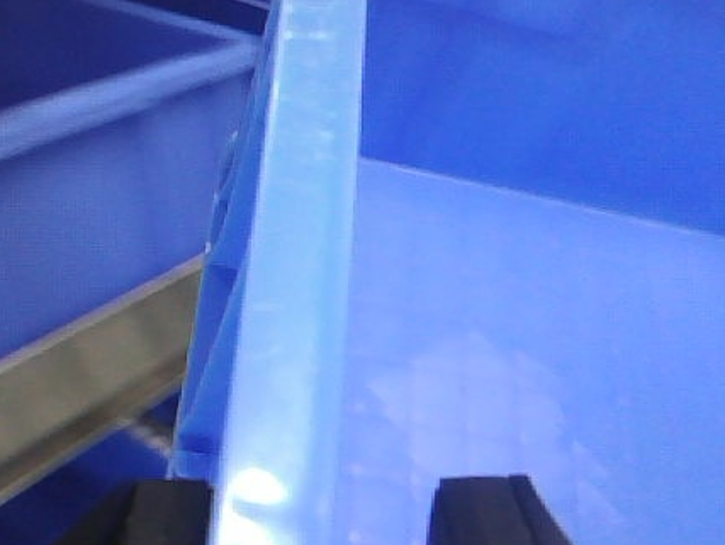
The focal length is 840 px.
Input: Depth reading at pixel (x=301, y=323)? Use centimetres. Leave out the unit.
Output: 11.6
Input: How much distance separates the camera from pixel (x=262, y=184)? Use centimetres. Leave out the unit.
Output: 13.3
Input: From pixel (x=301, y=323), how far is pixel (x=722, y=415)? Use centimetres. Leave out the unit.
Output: 25.9
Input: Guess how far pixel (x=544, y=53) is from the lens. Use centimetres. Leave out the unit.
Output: 30.7
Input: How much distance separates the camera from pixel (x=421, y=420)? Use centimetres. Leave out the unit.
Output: 29.3
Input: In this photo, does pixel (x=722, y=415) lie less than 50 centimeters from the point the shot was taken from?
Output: yes
